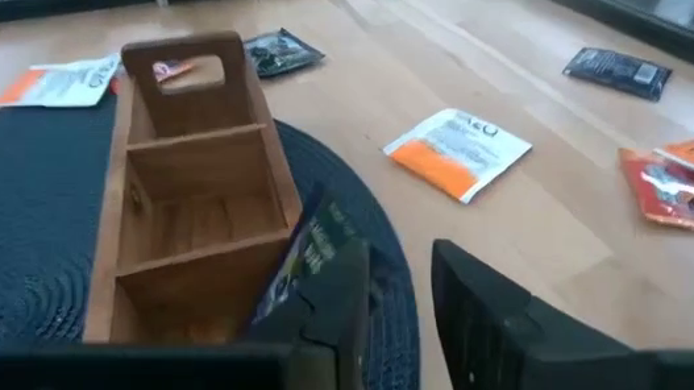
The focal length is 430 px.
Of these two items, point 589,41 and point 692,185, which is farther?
point 589,41

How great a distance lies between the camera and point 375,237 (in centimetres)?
22.6

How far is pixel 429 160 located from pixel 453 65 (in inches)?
5.68

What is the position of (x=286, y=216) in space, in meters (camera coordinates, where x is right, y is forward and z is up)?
(-0.024, 0.174, -0.009)

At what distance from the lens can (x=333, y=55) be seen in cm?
38.7

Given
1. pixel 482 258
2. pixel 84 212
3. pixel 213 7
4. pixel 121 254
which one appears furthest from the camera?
pixel 213 7

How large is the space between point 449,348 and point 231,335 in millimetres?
118

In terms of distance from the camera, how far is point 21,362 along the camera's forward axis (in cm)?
3.5

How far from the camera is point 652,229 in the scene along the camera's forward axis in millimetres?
230

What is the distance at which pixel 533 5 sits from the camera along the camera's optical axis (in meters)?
0.474

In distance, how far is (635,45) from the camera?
0.401m

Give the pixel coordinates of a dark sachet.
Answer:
[316,261]

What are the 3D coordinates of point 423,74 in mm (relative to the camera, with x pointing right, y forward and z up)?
(65, 359, 102)

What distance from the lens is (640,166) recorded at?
262 mm

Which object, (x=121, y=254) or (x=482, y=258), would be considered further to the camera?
(x=482, y=258)

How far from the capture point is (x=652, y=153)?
27.8 cm

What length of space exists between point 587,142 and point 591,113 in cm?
4.1

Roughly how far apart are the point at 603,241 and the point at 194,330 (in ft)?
0.685
